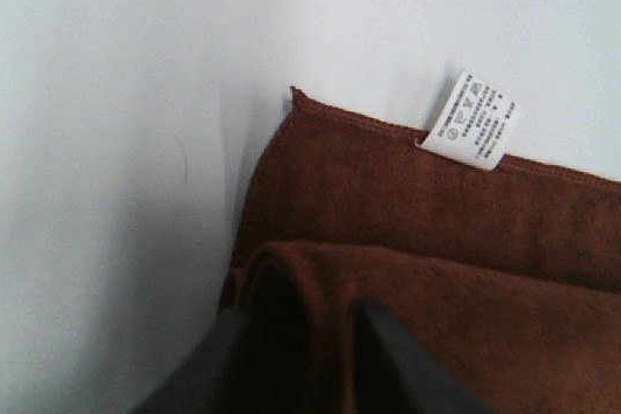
Work out whether, in its camera frame, the gripper shifts up or down to point straight at the small white tag.
To face the small white tag head-on, the arm should shift in its camera frame up.
Would the gripper have to move left or right to meet the small white tag?
Compared with the jaws, the small white tag is off to the right.
How far does the arm still need to advance before the fingertips are even with the small white tag?
The axial distance from the jaws to the small white tag is 3.4 in.
